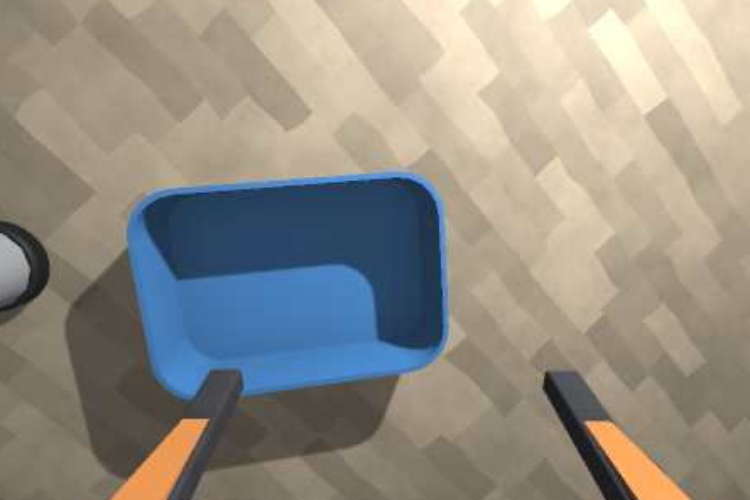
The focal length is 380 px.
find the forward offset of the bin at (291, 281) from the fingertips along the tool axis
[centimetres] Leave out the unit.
29.1
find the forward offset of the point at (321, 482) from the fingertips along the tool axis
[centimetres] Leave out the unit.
24.3
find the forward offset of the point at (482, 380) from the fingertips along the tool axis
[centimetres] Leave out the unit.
30.0
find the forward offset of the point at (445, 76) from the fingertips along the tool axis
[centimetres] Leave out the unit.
36.7
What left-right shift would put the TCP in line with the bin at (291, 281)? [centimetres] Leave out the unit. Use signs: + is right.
-10.1
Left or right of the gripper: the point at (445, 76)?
right
